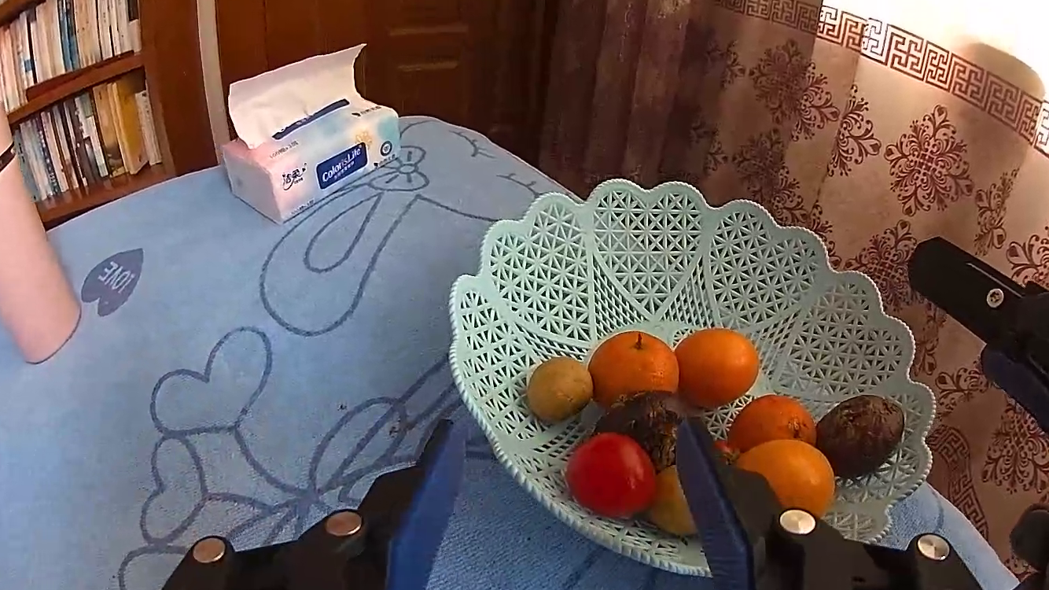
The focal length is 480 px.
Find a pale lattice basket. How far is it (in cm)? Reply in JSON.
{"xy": [653, 256], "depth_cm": 27.0}
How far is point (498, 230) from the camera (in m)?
0.215
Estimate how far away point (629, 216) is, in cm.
26.5
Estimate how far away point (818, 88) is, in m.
0.537
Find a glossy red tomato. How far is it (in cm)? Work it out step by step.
Position in the image: (610, 473)
Endpoints: (564, 476), (656, 476)
Size in the image = 656 − 564 = 92 px
Actual size ≈ 3.0 cm
Distance = focal length × actual size ÷ size in the image = 480 × 3.0 ÷ 92 = 15.7 cm
